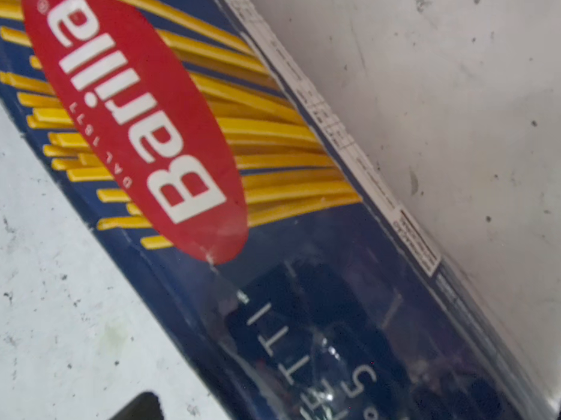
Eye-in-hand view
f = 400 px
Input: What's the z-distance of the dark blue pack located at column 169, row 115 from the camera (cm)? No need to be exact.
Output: 10 cm
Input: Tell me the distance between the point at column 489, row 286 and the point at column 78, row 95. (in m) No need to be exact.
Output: 0.12 m
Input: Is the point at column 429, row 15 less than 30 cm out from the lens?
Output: yes
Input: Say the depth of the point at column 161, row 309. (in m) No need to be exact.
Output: 0.10 m
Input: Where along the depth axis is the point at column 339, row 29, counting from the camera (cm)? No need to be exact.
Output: 13 cm
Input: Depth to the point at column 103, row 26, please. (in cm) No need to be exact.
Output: 10 cm
